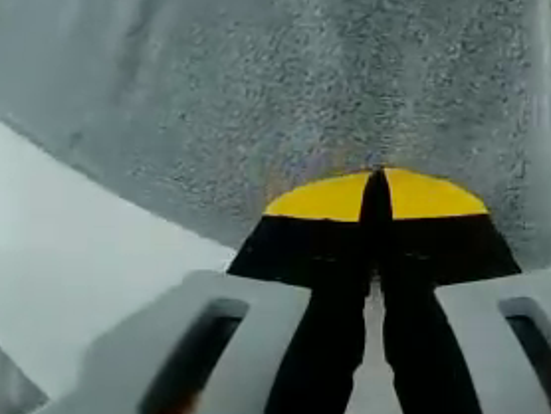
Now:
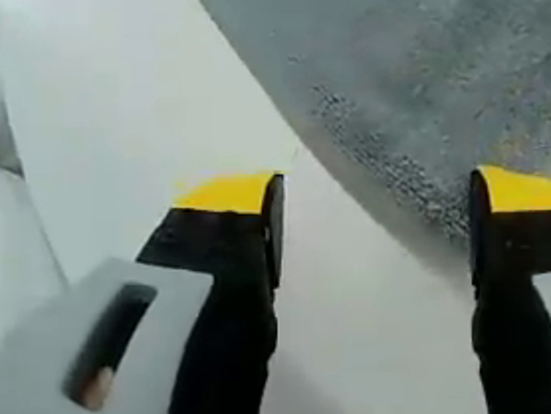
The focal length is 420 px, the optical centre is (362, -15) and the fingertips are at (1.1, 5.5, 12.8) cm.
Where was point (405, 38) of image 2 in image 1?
[316, 114]
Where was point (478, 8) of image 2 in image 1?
[366, 40]
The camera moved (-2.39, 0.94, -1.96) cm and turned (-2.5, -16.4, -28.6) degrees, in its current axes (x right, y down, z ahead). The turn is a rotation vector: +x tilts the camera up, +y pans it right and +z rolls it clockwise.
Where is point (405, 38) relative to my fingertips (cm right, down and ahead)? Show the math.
Match in image 1: (316, 114)
Lens distortion: too large to triangulate
Depth by eye ≈ 15.9 cm
Right of the camera = (x − centre x) × depth / focal length = (405 − 362) × 15.9 / 420 = 1.6 cm
Down from the camera = (y − centre y) × depth / focal length = (38 − (-15)) × 15.9 / 420 = 2.0 cm
From the fingertips = (right, down, depth) − fingertips = (1.6, 2.0, 15.9) − (1.1, 5.5, 12.8) = (0.5, -3.5, 3.1) cm
If I closed now, would that point be between the fingertips? no
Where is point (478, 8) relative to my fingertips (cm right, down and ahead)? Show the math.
Match in image 1: (366, 40)
Lens distortion: too large to triangulate
Depth by eye ≈ 16.3 cm
Right of the camera = (x − centre x) × depth / focal length = (478 − 362) × 16.3 / 420 = 4.5 cm
Down from the camera = (y − centre y) × depth / focal length = (8 − (-15)) × 16.3 / 420 = 0.9 cm
From the fingertips = (right, down, depth) − fingertips = (4.5, 0.9, 16.3) − (1.1, 5.5, 12.8) = (3.4, -4.6, 3.5) cm
If I closed now, would that point be between the fingertips? no
